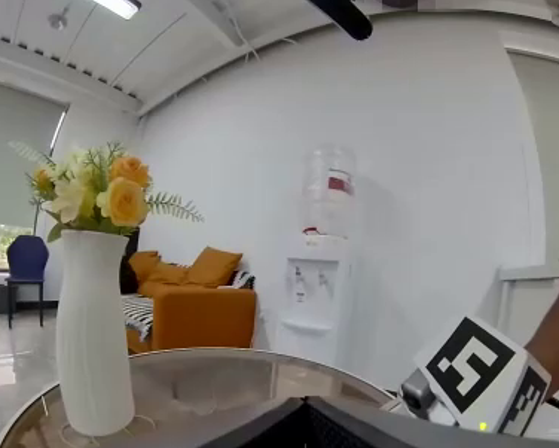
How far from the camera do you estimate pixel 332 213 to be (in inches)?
42.01

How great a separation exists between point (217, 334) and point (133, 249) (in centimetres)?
197.6

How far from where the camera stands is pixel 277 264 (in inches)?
56.76

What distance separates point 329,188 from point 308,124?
0.76 meters

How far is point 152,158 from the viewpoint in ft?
9.24

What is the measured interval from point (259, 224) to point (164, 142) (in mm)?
2024

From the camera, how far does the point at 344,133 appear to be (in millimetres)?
1435

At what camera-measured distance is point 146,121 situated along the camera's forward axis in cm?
332.1

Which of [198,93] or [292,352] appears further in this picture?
[198,93]

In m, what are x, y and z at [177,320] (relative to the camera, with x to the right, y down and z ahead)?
(-0.496, 0.436, 0.960)

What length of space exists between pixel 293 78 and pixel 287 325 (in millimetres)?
1903

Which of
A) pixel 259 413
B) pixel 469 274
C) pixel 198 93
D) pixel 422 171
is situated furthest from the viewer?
pixel 198 93

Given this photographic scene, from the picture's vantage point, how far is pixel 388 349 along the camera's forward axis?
95.8 centimetres

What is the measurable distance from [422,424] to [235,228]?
67.25 inches

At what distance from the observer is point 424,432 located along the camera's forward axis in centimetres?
4.1

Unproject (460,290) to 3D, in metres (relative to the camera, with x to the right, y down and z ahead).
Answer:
(0.888, 0.286, 0.865)

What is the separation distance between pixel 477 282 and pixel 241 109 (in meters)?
2.21

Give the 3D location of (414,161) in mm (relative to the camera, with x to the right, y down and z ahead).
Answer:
(738, -384, 1159)

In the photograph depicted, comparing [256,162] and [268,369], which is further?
[256,162]

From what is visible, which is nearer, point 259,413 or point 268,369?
point 259,413

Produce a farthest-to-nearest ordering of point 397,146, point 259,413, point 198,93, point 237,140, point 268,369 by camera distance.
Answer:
point 198,93 → point 237,140 → point 397,146 → point 268,369 → point 259,413

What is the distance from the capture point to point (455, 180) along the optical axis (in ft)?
3.33

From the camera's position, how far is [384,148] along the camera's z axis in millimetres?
1269
